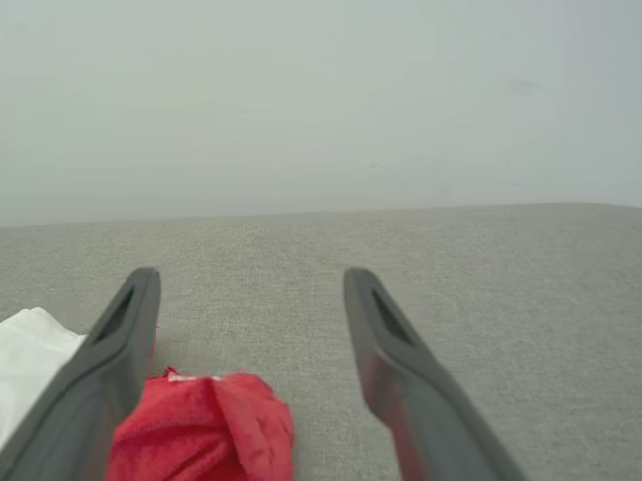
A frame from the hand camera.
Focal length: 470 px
What is the depth value of the spot at (1, 352)?
22.9 centimetres.

If you stretched a string from the spot at (1, 352) straight to the spot at (463, 410), how long would it be?
25.3 centimetres.

What depth does the camera see the spot at (198, 115) at?
56.0 centimetres.

